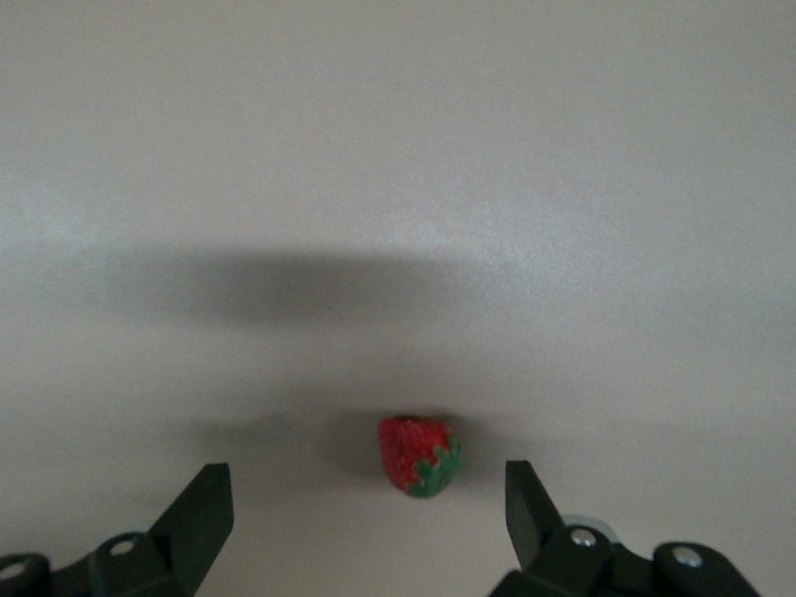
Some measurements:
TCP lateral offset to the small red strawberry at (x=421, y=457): Right 1.9cm.
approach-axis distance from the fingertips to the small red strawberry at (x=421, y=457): 2.4cm.
